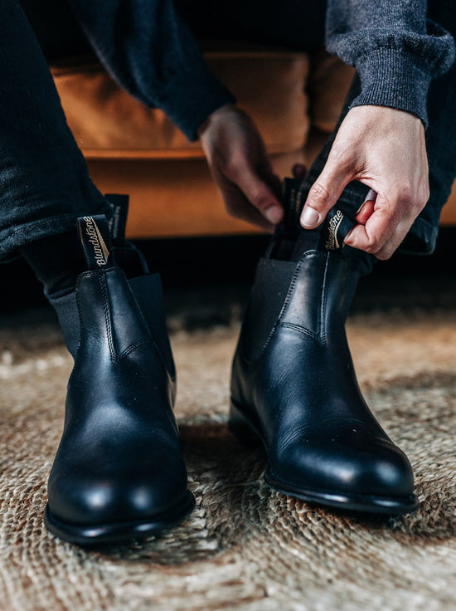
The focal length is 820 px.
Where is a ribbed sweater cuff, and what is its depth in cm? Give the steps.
Pixel: (393, 82)
Endpoints: (356, 62), (426, 99)
Size in the image = √((426 − 356)² + (99 − 62)²) = 79 px
Real size ≈ 6.6 cm
Distance = focal length × real size ÷ size in the image = 820 × 6.6 ÷ 79 = 68.5 cm
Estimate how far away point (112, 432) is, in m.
0.64
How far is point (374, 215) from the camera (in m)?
0.68
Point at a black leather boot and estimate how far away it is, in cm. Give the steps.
Pixel: (117, 406)
Endpoints: (104, 219), (119, 540)
Size in the image = √((119 − 104)² + (540 − 219)²) = 321 px
Real size ≈ 25.8 cm
Distance = focal length × real size ÷ size in the image = 820 × 25.8 ÷ 321 = 65.9 cm
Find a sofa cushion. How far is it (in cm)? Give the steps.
Pixel: (156, 133)
Endpoints: (66, 115), (305, 95)
Size in the image = √((305 − 66)² + (115 − 95)²) = 240 px
Real size ≈ 31.4 cm
Distance = focal length × real size ÷ size in the image = 820 × 31.4 ÷ 240 = 107.3 cm
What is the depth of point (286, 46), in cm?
108.8
